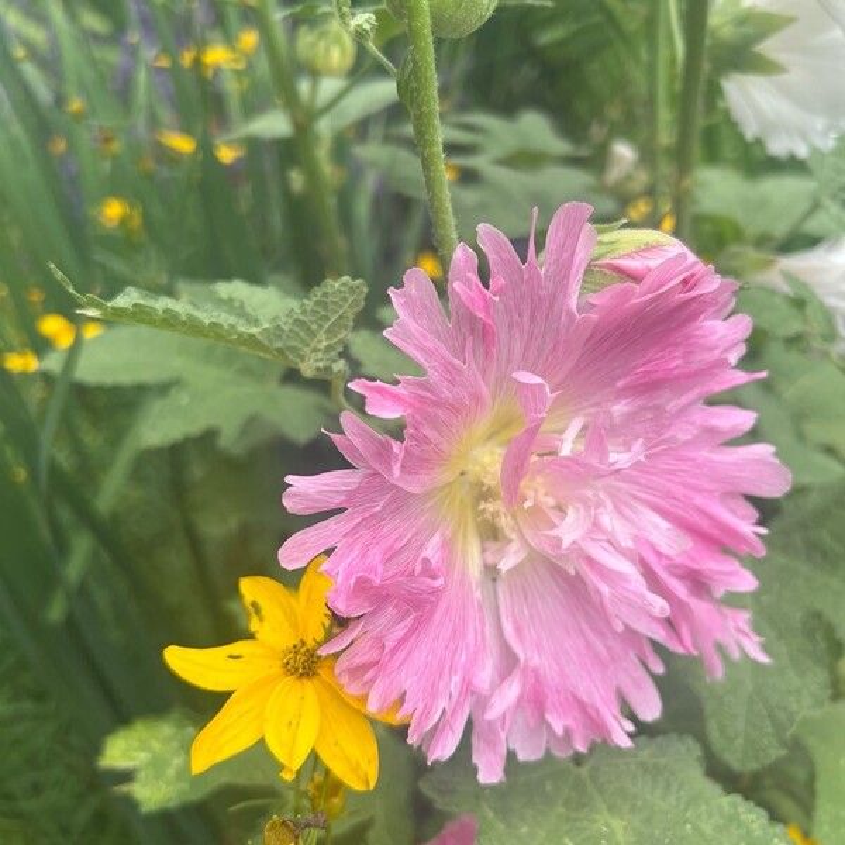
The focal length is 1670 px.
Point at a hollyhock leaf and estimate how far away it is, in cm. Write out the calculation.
Position in the image: (606, 802)
Edge pixels: (423, 787), (780, 827)
Size in the image = sqrt((780 - 423)^2 + (827 - 787)^2) = 359 px
True size ≈ 8.0 cm
Depth = focal length * true size / size in the image = 1670 * 8.0 / 359 = 37.2 cm
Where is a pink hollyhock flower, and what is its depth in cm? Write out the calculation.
Position in the image: (541, 499)
Edge pixels: (440, 756), (651, 249)
Size in the image = sqrt((651 - 440)^2 + (756 - 249)^2) = 549 px
True size ≈ 11.1 cm
Depth = focal length * true size / size in the image = 1670 * 11.1 / 549 = 33.8 cm
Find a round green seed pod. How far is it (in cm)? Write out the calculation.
Position in the image: (326, 48)
Edge pixels: (296, 38), (354, 59)
Size in the image = sqrt((354 - 296)^2 + (59 - 38)^2) = 62 px
True size ≈ 1.7 cm
Depth = focal length * true size / size in the image = 1670 * 1.7 / 62 = 45.8 cm
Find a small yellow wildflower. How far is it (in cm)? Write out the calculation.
Position in the image: (282, 687)
Edge pixels: (240, 583), (358, 789)
Size in the image = sqrt((358 - 240)^2 + (789 - 583)^2) = 237 px
True size ≈ 4.8 cm
Depth = focal length * true size / size in the image = 1670 * 4.8 / 237 = 33.8 cm
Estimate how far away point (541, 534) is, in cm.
34.8
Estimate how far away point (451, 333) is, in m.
0.322
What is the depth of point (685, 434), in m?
0.345
